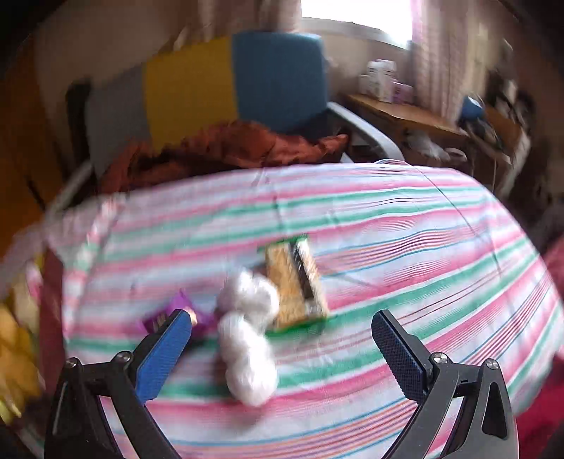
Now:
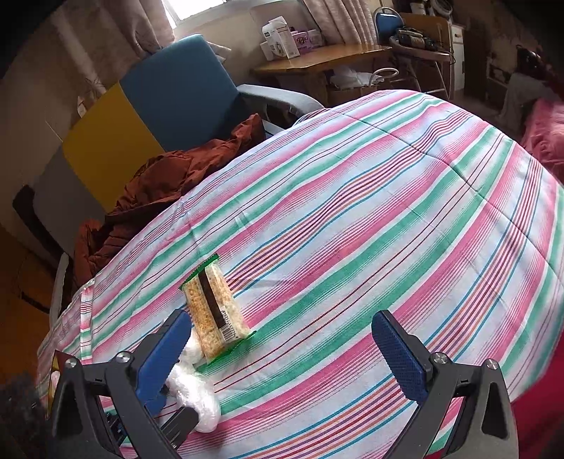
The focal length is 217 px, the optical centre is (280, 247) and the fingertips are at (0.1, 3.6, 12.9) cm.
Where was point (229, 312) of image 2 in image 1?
[318, 289]
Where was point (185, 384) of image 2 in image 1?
[251, 346]
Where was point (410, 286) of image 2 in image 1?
[452, 323]
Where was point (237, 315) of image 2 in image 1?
[325, 294]
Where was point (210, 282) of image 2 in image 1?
[302, 256]
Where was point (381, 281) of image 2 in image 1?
[435, 311]
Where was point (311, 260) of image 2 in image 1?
[391, 275]
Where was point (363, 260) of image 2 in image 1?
[426, 291]
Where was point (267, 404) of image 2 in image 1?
[325, 387]
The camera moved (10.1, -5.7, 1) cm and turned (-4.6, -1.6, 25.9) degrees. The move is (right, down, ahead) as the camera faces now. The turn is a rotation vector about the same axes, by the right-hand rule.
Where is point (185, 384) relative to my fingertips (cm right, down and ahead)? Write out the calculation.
Match in image 1: (251, 346)
Lens distortion: too large to triangulate
Depth by eye ~ 15.0 cm
Right of the camera ~ -8.4 cm
Down from the camera ~ 12.1 cm
From the fingertips = (right, down, depth) - fingertips = (-8.4, 12.1, 15.0) - (0.1, 3.6, 12.9) = (-8.5, 8.5, 2.1) cm
Between the fingers? no
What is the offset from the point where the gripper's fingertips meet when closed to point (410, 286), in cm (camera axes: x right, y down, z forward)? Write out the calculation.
Match in image 1: (452, 323)
Lens distortion: too large to triangulate
Depth by eye ~ 16.4 cm
Right of the camera ~ 11.4 cm
Down from the camera ~ 3.5 cm
From the fingertips = (right, down, depth) - fingertips = (11.4, 3.5, 16.4) - (0.1, 3.6, 12.9) = (11.3, -0.1, 3.5) cm
Between the fingers? no
